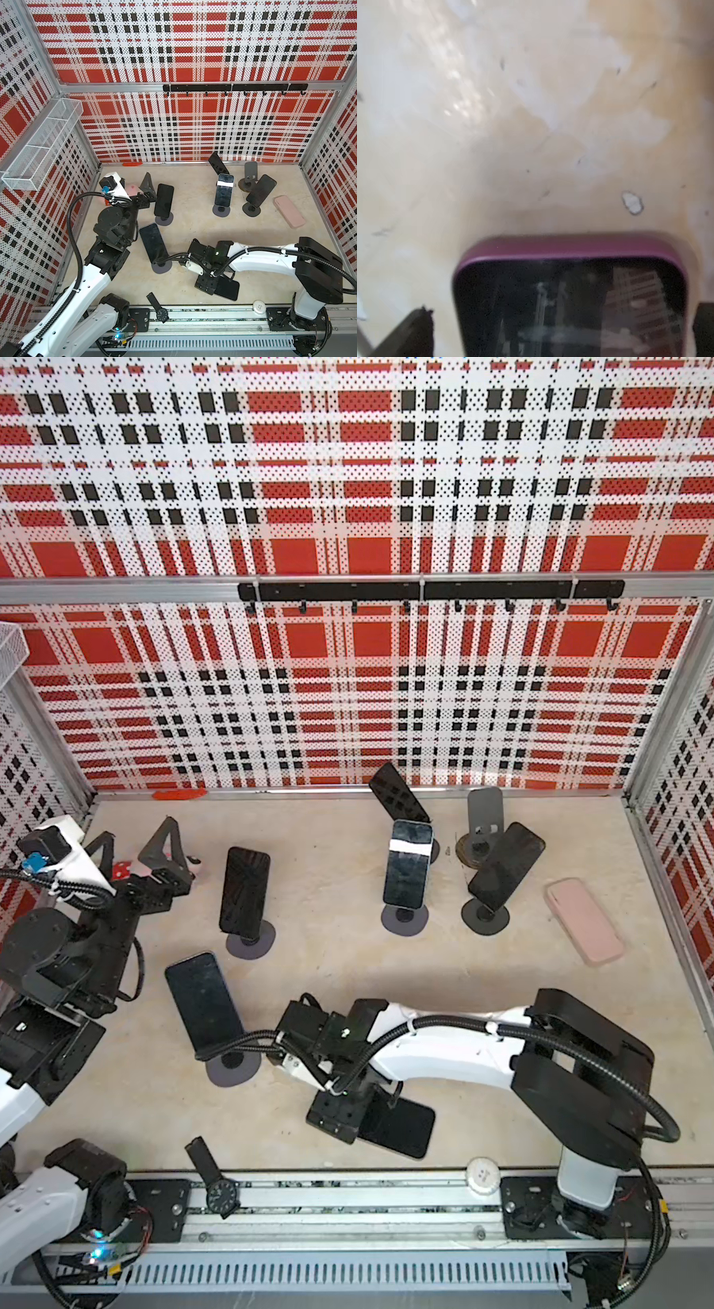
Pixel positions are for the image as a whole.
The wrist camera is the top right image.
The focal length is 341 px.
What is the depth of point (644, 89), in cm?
9.5
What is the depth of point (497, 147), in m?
0.102
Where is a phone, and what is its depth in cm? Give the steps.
Position in the image: (572, 345)
Opposite edges: (463, 343), (684, 343)
Size in pixels = 684 - 463 = 221 px
Real size ≈ 7.0 cm
Depth = focal length · real size / size in pixels = 341 · 7.0 / 221 = 10.8 cm
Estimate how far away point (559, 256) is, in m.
0.099
